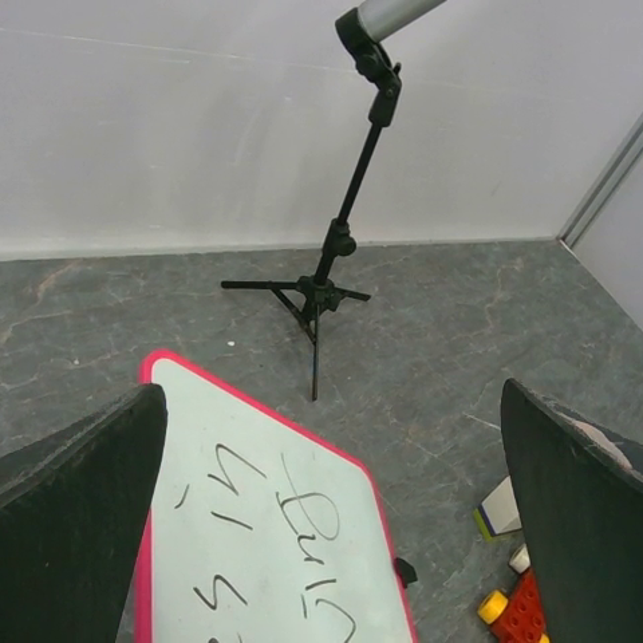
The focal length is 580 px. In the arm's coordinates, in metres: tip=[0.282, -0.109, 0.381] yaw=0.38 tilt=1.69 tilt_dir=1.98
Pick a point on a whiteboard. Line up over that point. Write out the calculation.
Whiteboard: pixel (264, 565)
Going straight down, the gripper lands: below the image
Offset right in the image ~ 0.018 m
Offset up in the image ~ 0.053 m
Image right, in the arm's axes = (cos(yaw), sin(yaw)) = (cos(0.38), sin(0.38)) = (0.929, 0.371)
Image up, in the arm's axes = (-sin(yaw), cos(yaw)) = (-0.371, 0.929)
Move = offset right * image right + offset up * image up = 0.018 * (0.929, 0.371) + 0.053 * (-0.371, 0.929) = (-0.003, 0.056) m
New position = tip + move = (0.282, -0.109) + (-0.003, 0.056) = (0.279, -0.053) m
Length of the move = sqrt((-0.003)**2 + 0.056**2) = 0.056 m
Lined up to begin with (within 0.02 m)? 0.056 >= 0.02, so no
